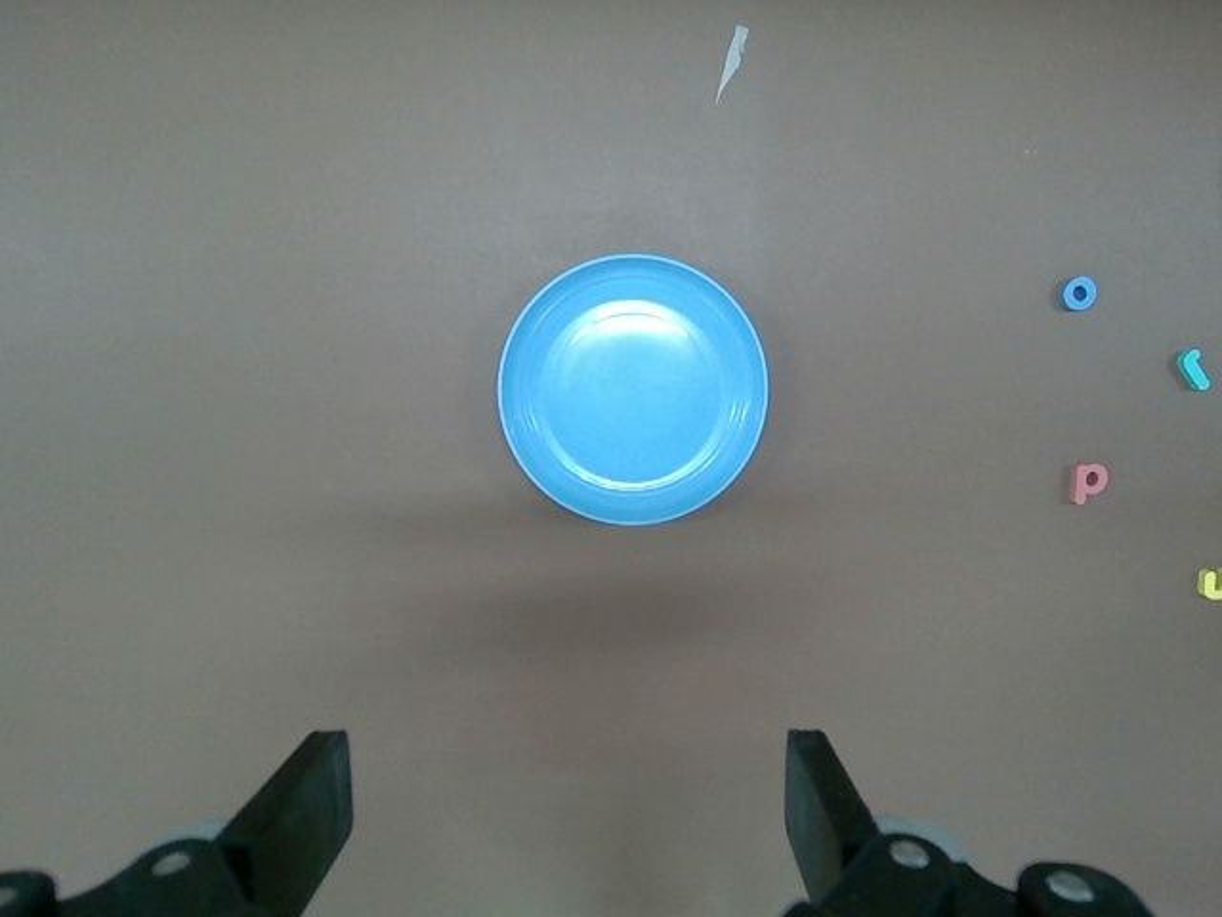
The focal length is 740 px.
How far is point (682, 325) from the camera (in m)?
0.553
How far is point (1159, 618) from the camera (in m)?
0.608
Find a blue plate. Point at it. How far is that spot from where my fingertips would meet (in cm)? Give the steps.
Where the fingertips would meet: pixel (570, 746), depth ~ 16.4 cm
Blue plate: pixel (631, 388), depth ~ 55.9 cm
Ahead = object depth - fingertip depth = 55.9 - 16.4 = 39.5 cm
Right of the fingertips ~ 2.1 cm
Down from the fingertips ~ -12.1 cm
Distance = sqrt(ahead**2 + right**2 + down**2) = sqrt(39.5**2 + 2.1**2 + (-12.1)**2) = 41.4 cm
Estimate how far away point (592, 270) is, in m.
0.540
